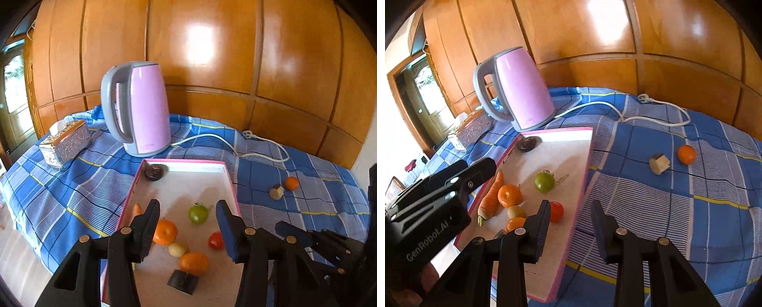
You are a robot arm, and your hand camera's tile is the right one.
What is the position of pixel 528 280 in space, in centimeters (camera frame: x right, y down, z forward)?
(-5.5, 15.1, 13.9)

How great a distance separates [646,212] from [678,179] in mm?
91

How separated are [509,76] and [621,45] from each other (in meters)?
0.33

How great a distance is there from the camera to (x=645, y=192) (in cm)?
20.2

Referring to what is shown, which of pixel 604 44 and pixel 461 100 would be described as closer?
pixel 604 44

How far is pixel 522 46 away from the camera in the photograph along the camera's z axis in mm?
272

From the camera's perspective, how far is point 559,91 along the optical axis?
0.49 m

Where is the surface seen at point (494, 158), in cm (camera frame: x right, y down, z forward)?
(-20.3, -1.6, 34.9)

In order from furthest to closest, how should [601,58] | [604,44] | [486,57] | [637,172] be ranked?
1. [486,57]
2. [601,58]
3. [604,44]
4. [637,172]

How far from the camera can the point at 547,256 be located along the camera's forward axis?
0.16 metres

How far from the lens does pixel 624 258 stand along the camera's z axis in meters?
0.05

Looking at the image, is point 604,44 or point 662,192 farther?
point 604,44

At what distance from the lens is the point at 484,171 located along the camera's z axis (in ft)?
0.36

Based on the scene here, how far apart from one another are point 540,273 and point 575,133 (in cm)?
26.4

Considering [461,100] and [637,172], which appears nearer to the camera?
[637,172]

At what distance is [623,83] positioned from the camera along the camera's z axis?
393 mm

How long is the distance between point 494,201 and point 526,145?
0.477 feet

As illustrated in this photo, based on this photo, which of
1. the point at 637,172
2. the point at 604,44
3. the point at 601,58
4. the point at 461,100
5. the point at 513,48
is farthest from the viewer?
the point at 461,100

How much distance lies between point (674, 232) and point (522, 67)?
0.45m

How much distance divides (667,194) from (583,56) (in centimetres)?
45.7

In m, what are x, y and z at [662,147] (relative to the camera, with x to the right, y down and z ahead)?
(0.186, -0.034, 0.250)

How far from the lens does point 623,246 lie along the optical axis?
0.208 ft

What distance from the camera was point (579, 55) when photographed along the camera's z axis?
1.247ft
